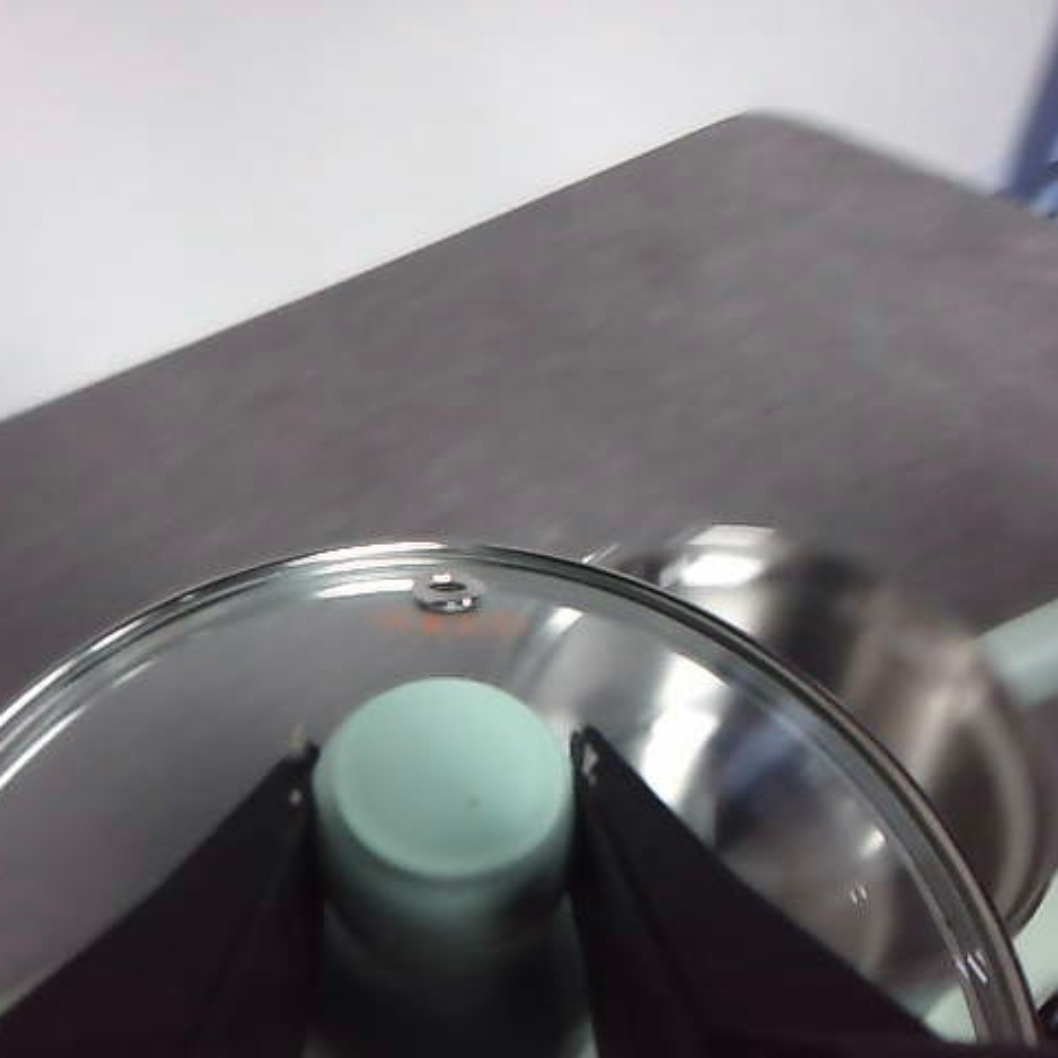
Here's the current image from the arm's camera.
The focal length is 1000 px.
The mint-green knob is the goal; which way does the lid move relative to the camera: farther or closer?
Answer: closer
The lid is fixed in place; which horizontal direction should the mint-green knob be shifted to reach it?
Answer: left
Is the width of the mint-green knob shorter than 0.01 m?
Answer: no
